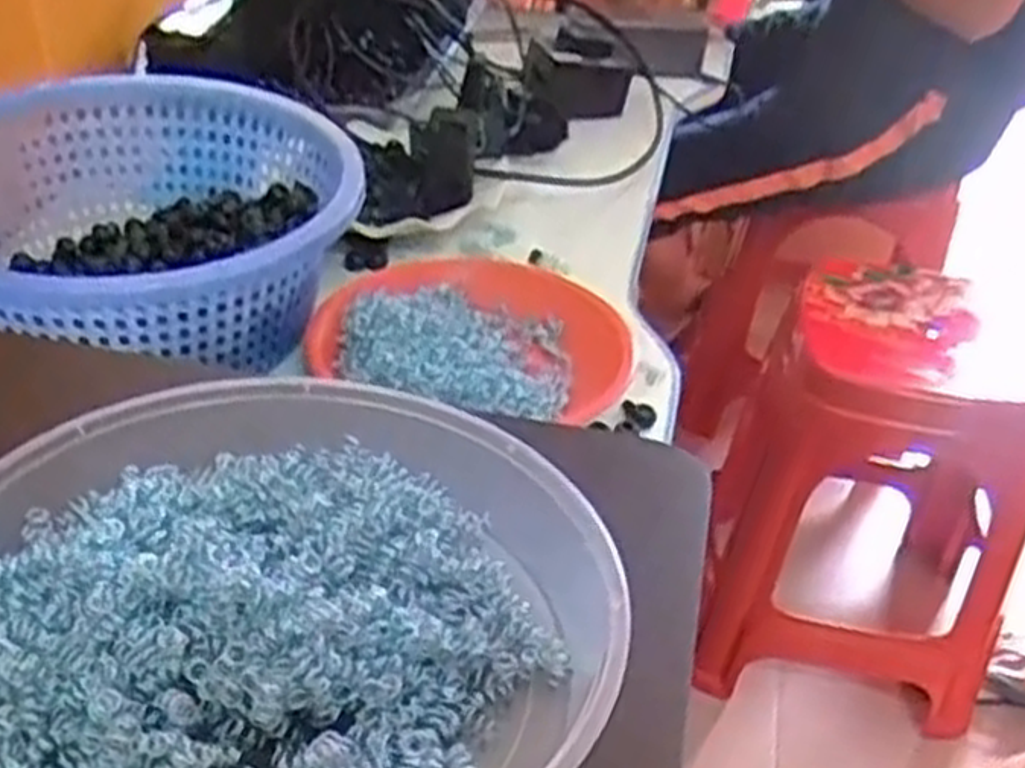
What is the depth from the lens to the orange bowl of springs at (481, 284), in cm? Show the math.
Edge pixels: (315, 308), (633, 369)
True size across the view ≈ 20.1 cm
Apparent size = √((633 − 315)² + (369 − 308)²) = 324 px
Focal length ≈ 1130 px
Depth = focal length × true size ÷ apparent size = 1130 × 20.1 ÷ 324 = 70.1 cm
